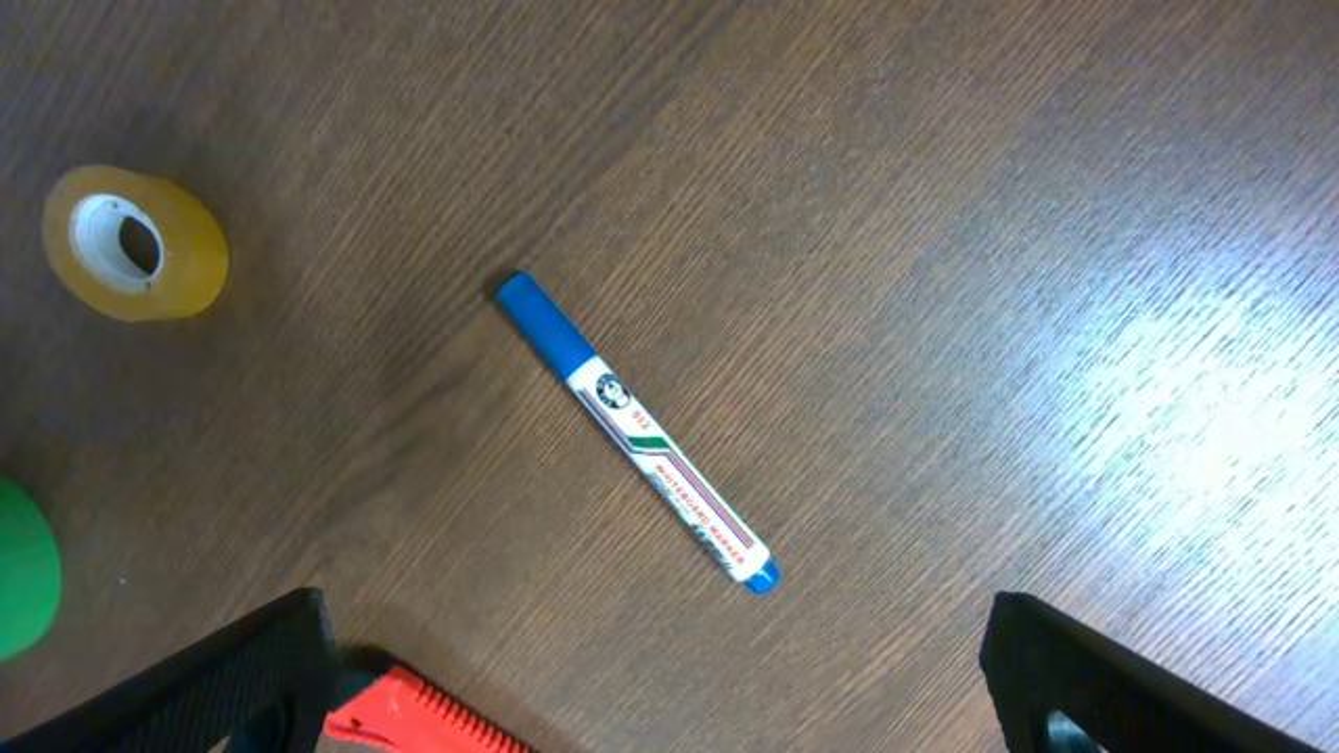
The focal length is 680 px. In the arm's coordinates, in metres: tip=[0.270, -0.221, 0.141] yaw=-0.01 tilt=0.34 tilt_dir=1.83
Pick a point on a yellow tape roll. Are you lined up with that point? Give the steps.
Yellow tape roll: at (137, 247)
Where the gripper would land: (704, 428)
Gap right in the image ≈ -0.217 m
Gap up in the image ≈ 0.066 m
Image right, in the arm's axes = (cos(yaw), sin(yaw)) = (cos(-0.01), sin(-0.01)) = (1.000, -0.010)
Image up, in the arm's axes = (-sin(yaw), cos(yaw)) = (0.010, 1.000)
Move = gap right × image right + gap up × image up = -0.217 × (1.000, -0.010) + 0.066 × (0.010, 1.000) = (-0.216, 0.068) m
New position = tip + move = (0.270, -0.221) + (-0.216, 0.068) = (0.054, -0.153) m
Distance to move = √((-0.216)² + 0.068²) = 0.226 m
Lined up (within 0.02 m)? 0.226 ≥ 0.02, so no
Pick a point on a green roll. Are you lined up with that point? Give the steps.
Green roll: at (30, 561)
Where the gripper would land: (704, 428)
Gap right in the image ≈ -0.267 m
Gap up in the image ≈ -0.058 m
Image right, in the arm's axes = (cos(yaw), sin(yaw)) = (cos(-0.01), sin(-0.01)) = (1.000, -0.010)
Image up, in the arm's axes = (-sin(yaw), cos(yaw)) = (0.010, 1.000)
Move = gap right × image right + gap up × image up = -0.267 × (1.000, -0.010) + (-0.058) × (0.010, 1.000) = (-0.268, -0.055) m
New position = tip + move = (0.270, -0.221) + (-0.268, -0.055) = (0.002, -0.276) m
Distance to move = √((-0.268)² + (-0.055)²) = 0.274 m
Lined up (within 0.02 m)? 0.274 ≥ 0.02, so no
